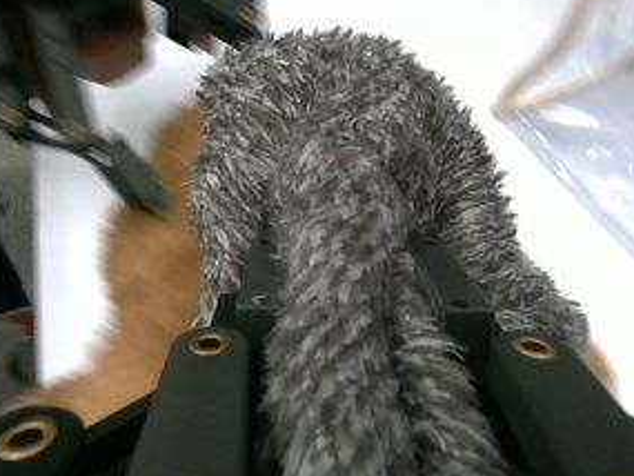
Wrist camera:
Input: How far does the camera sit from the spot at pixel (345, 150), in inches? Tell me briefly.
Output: The distance from the camera to the spot at pixel (345, 150) is 3.7 inches.
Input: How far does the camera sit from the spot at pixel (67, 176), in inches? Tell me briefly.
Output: The distance from the camera to the spot at pixel (67, 176) is 12.4 inches.
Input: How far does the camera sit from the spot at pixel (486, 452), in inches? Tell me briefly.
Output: The distance from the camera to the spot at pixel (486, 452) is 2.5 inches.
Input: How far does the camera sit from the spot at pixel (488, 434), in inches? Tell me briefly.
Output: The distance from the camera to the spot at pixel (488, 434) is 2.6 inches.
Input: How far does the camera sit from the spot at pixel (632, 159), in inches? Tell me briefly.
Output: The distance from the camera to the spot at pixel (632, 159) is 11.3 inches.
